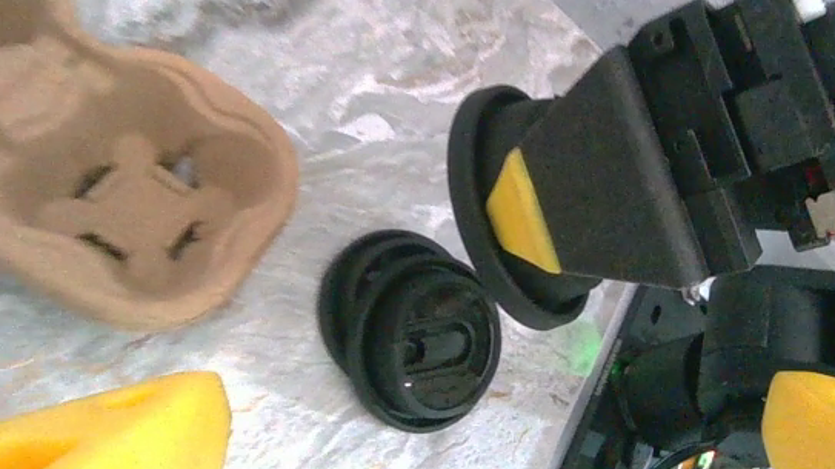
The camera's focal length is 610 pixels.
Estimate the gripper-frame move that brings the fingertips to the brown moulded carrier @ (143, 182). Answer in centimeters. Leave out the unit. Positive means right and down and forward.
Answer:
-15.9, 4.7, 17.5
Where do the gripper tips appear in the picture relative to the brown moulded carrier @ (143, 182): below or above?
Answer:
below
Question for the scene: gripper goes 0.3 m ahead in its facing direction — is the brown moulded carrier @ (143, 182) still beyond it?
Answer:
no
